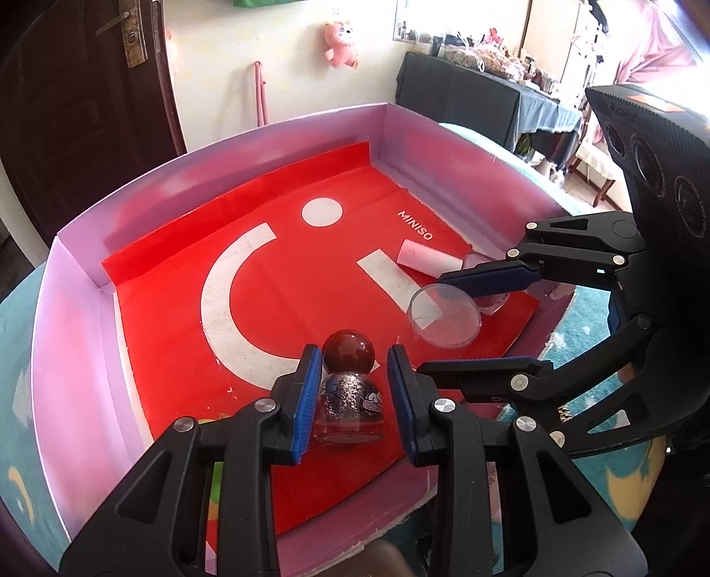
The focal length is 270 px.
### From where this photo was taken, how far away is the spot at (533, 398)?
about 75 millimeters

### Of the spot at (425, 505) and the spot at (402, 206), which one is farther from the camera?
the spot at (402, 206)

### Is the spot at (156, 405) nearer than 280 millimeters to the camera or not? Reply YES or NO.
YES

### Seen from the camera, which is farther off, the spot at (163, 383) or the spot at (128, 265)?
the spot at (128, 265)

